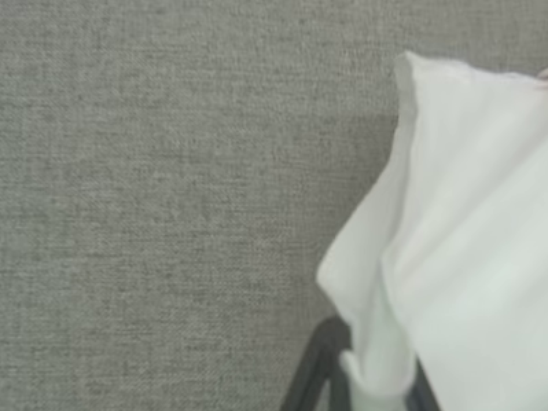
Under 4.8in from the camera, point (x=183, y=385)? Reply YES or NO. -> NO.
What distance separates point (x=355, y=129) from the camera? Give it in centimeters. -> 20.3cm.
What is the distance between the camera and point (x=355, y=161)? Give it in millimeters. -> 199mm.
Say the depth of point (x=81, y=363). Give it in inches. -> 6.8in.
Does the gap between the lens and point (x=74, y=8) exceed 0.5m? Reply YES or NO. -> NO.
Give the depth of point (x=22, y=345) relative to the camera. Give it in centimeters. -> 17.5cm.
